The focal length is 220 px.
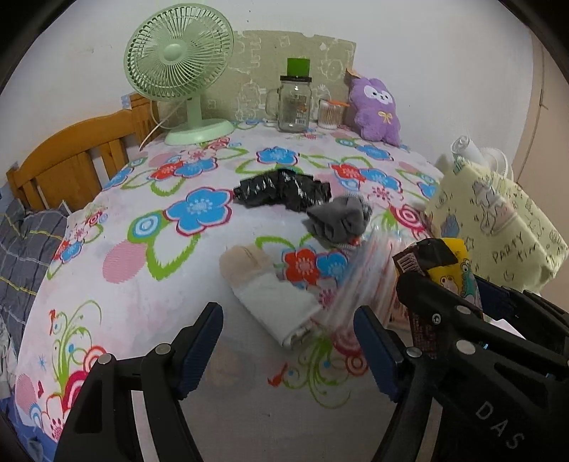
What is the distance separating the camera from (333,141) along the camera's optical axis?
434mm

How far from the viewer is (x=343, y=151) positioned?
0.391 m

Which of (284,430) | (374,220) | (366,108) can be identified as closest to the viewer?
(284,430)

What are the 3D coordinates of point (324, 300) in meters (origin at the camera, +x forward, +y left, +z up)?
(0.162, -0.028, -0.040)

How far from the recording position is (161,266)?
17.4cm

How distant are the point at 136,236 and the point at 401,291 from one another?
0.248m

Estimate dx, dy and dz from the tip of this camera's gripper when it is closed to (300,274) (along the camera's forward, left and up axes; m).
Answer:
(0.048, -0.011, 0.013)

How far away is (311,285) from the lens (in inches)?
6.77

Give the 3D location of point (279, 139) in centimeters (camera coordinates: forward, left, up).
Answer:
(42.0, 1.6, 22.9)

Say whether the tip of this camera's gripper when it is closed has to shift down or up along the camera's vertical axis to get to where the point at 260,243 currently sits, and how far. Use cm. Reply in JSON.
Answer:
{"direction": "up", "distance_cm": 3.9}

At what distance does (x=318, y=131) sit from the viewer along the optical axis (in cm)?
48.4

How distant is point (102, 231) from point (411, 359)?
0.314 metres

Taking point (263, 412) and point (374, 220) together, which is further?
point (374, 220)

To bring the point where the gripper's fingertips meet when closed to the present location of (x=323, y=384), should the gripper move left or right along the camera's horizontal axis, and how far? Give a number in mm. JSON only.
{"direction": "right", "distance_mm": 23}

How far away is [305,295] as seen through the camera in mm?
142

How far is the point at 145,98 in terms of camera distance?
389 millimetres

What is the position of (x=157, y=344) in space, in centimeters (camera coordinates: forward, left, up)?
(12.6, 9.3, -6.9)

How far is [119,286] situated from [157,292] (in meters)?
0.045

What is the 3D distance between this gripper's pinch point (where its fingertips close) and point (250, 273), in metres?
0.042

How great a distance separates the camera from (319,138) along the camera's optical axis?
441 millimetres

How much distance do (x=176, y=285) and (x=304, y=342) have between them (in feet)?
0.363

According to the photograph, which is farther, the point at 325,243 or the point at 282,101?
the point at 282,101

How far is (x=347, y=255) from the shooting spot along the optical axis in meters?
0.196

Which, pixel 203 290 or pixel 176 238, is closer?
pixel 203 290

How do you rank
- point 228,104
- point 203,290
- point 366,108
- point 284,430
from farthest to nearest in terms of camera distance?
point 228,104, point 366,108, point 203,290, point 284,430

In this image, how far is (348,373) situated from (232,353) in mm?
78

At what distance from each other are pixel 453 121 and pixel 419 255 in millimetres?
886
